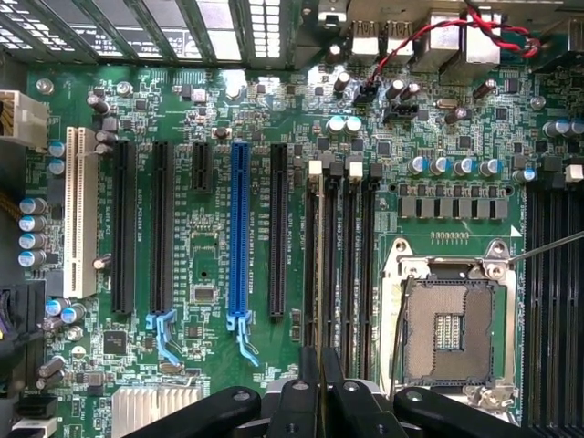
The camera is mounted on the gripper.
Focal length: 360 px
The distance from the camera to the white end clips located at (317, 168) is 7 in.
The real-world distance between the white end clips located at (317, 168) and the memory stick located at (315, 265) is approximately 2 in.
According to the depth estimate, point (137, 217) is 8 in from the camera.
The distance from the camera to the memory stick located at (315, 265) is 8 in.
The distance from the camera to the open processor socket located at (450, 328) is 8 in.
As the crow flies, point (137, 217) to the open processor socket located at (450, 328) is 7 in.
